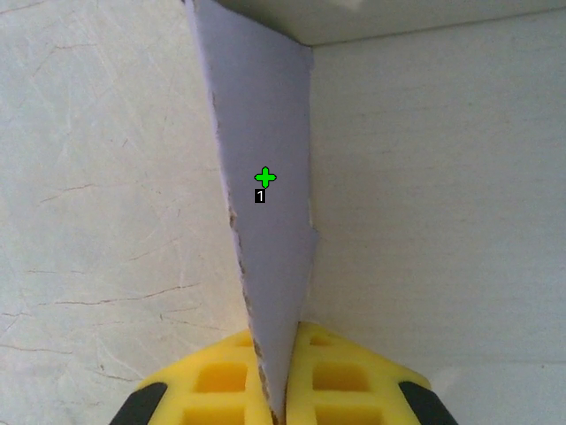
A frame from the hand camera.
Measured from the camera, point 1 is 66 millimeters away.
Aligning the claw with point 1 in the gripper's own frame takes 3 millimeters left and 49 millimeters up.
